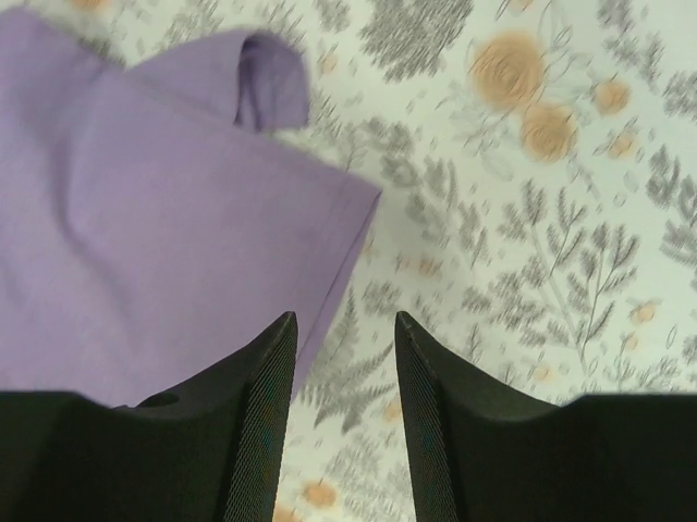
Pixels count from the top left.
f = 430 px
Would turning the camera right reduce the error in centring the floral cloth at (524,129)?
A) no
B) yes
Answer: B)
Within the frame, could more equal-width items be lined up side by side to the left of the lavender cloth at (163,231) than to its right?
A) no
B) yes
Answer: A)
